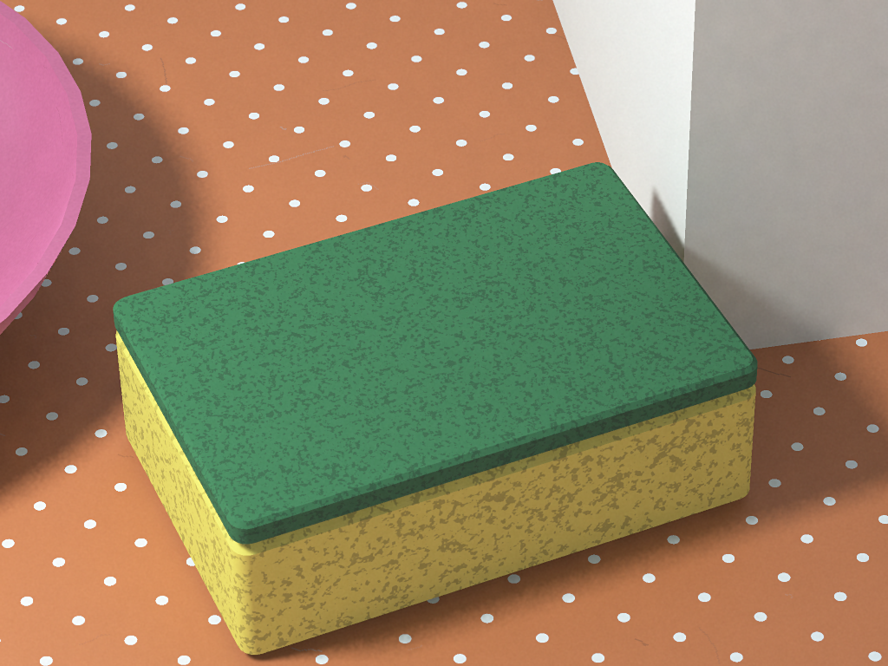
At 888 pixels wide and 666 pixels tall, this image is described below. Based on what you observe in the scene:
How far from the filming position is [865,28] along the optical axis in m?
0.665

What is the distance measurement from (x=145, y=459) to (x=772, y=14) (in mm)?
156

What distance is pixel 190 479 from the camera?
2.132ft

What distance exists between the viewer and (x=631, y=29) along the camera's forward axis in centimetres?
72.0

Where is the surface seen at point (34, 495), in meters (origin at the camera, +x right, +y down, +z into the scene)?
(-0.084, 0.033, 0.687)

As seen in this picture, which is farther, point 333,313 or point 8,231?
point 8,231

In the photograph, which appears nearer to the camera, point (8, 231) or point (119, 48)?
point (8, 231)

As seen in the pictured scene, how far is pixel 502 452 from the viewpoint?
2.107ft

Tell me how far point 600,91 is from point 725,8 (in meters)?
0.112

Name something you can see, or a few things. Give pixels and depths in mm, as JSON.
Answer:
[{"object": "sponge", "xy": [433, 403], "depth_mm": 651}]

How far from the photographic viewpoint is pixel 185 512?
26.10 inches

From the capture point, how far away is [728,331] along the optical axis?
665 mm

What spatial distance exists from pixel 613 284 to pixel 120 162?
14.5 cm

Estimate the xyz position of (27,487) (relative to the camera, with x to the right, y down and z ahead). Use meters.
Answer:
(-0.086, 0.032, 0.688)

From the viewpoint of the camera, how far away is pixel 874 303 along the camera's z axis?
0.715 m

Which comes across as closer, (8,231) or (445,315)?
(445,315)

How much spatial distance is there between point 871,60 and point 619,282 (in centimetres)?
6.7

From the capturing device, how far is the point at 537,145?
77.0 centimetres
